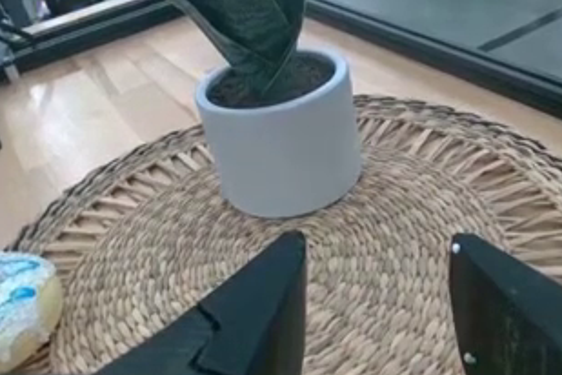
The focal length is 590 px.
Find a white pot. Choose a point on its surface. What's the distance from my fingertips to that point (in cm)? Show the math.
Where the fingertips would meet: at (379, 272), depth ≈ 10.9 cm
White pot: at (284, 146), depth ≈ 33.9 cm
Forward = object depth − fingertip depth = 33.9 − 10.9 = 23.0 cm
Right of the fingertips ≈ -3.2 cm
Down from the fingertips ≈ -3.4 cm
Distance = √(forward² + right² + down²) = √(23.0² + (-3.2)² + (-3.4)²) = 23.5 cm
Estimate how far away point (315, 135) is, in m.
0.344
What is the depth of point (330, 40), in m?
0.610
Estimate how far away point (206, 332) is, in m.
0.070
